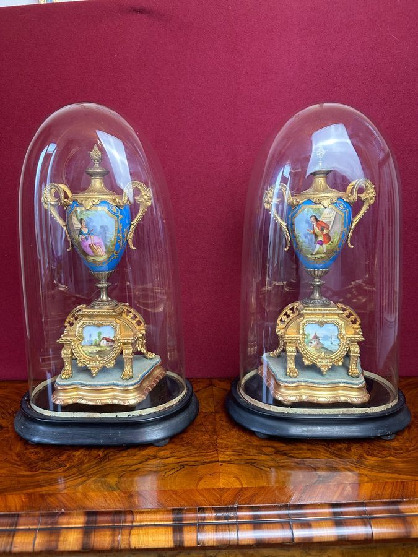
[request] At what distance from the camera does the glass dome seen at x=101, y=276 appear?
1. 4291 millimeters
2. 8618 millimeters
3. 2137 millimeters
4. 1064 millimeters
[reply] 4
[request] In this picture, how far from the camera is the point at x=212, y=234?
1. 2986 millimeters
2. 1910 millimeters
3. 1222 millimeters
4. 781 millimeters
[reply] 3
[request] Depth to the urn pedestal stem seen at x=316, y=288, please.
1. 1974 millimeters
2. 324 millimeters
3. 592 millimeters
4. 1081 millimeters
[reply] 4
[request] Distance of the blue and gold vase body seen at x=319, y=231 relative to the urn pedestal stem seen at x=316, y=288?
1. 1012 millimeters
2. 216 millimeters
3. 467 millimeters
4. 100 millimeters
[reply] 4
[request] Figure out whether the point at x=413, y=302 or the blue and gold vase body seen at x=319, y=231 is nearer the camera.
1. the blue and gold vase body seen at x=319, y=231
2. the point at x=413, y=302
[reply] 1
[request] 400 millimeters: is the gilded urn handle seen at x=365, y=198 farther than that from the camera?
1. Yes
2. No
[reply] 1
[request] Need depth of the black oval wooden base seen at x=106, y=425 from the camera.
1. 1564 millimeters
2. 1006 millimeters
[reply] 2
